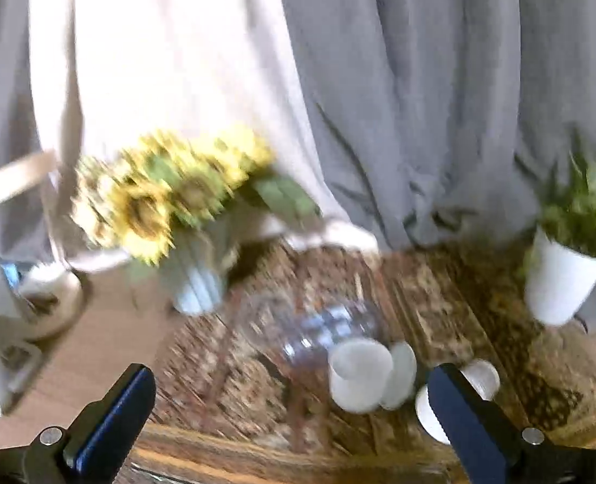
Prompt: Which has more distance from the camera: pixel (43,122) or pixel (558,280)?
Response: pixel (43,122)

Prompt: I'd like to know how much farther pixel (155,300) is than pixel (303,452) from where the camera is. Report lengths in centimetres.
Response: 23.9 centimetres

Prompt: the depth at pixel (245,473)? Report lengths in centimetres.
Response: 27.6 centimetres

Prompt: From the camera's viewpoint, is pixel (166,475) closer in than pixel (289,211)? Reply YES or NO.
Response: YES

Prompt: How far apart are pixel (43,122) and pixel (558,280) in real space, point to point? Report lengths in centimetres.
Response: 95.5 centimetres

